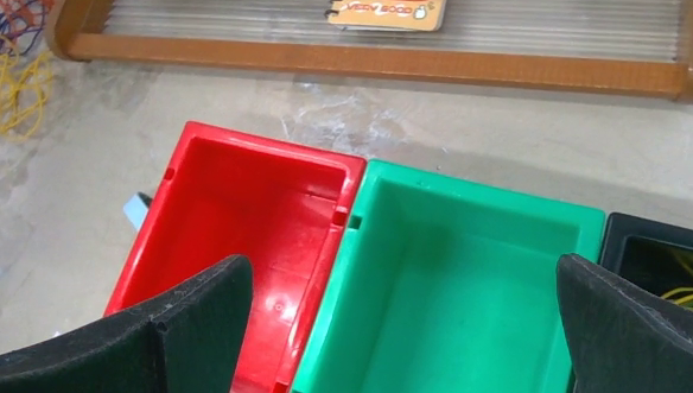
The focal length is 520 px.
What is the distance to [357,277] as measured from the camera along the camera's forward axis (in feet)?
0.87

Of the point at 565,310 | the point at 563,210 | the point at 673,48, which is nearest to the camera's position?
the point at 565,310

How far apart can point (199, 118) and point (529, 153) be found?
0.839 feet

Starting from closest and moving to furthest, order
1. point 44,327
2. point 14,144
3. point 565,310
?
point 565,310 → point 44,327 → point 14,144

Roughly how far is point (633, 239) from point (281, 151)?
0.18 meters

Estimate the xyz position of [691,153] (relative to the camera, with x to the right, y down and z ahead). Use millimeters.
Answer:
(208, -26, 288)

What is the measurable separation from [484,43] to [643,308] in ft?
0.95

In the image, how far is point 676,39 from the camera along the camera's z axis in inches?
12.26

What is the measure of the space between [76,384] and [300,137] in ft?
1.05

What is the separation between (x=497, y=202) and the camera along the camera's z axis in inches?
9.49

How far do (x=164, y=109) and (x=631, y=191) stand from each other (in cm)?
35.7

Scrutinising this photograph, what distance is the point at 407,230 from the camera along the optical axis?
1.055 feet

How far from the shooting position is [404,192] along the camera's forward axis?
272 millimetres

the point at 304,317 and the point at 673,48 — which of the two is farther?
the point at 673,48

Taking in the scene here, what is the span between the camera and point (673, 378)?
77 mm

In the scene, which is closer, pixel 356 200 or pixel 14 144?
pixel 356 200

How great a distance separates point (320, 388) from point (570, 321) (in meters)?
0.15

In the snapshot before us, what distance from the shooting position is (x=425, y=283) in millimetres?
320

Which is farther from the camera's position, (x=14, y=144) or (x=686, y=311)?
(x=14, y=144)

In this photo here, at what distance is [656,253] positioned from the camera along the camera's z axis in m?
0.22

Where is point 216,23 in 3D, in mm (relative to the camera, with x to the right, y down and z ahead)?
(-102, -138, 429)

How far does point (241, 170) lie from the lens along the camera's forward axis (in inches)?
13.15

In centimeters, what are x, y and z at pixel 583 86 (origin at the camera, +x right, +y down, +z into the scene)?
(14.5, -6.8, 30.1)
